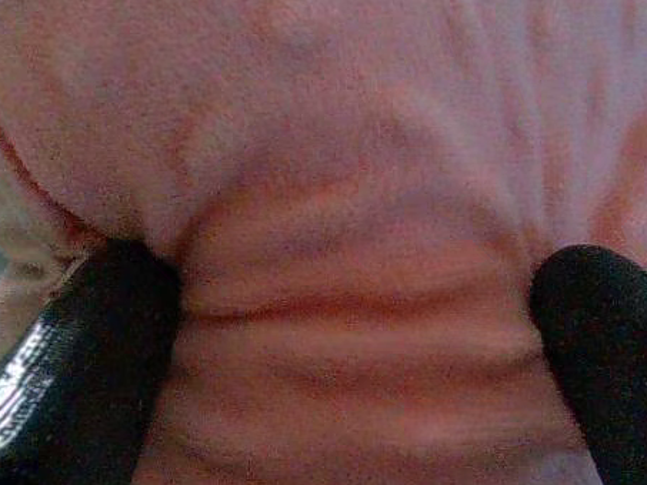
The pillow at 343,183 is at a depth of 81 mm.
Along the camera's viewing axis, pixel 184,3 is 70 mm out.
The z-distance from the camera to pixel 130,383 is 79 mm.
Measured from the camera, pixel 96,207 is 90 mm away.
